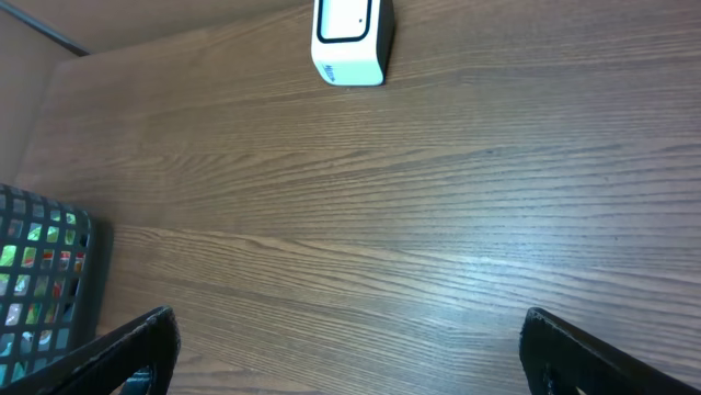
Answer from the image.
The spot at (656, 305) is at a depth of 0.297m.
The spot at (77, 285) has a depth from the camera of 0.547m.
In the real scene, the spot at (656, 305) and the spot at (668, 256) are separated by 0.044m, point to point.
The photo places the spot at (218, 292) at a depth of 0.484m.
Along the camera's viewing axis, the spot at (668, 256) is 0.303m out.
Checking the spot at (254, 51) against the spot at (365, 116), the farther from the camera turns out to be the spot at (254, 51).
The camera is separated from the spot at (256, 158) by 0.521m.
